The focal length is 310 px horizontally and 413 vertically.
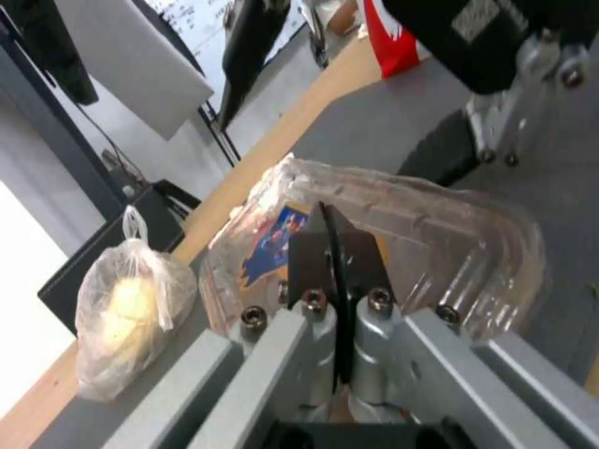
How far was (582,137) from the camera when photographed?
0.439ft

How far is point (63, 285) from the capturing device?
0.428 m

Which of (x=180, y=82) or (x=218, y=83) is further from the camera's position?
(x=218, y=83)

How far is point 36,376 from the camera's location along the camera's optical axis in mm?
557

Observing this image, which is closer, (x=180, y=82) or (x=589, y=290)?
(x=589, y=290)

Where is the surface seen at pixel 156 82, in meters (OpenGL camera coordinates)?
(-0.715, 0.541, -1.505)

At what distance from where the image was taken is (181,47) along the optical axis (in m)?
1.594

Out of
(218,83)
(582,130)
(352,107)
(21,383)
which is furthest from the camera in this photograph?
(218,83)

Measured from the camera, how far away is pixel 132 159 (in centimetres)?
244.2

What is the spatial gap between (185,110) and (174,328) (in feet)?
5.079

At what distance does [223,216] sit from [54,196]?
561 millimetres

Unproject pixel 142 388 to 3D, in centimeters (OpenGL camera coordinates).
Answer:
(-13.0, -10.1, -24.9)

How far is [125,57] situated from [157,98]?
0.209 meters

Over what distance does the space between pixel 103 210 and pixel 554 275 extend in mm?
797

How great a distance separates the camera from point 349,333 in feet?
0.335

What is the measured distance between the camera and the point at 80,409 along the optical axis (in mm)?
309

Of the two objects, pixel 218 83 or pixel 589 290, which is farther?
pixel 218 83

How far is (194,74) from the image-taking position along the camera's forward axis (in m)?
1.484

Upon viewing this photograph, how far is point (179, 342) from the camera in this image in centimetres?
26.1

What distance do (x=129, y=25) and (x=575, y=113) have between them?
1575mm

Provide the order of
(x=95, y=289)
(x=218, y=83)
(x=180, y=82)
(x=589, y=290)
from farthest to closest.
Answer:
1. (x=218, y=83)
2. (x=180, y=82)
3. (x=95, y=289)
4. (x=589, y=290)

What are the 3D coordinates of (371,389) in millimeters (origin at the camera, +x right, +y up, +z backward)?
(24, -40, -99)

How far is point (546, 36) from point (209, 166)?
281.2 centimetres
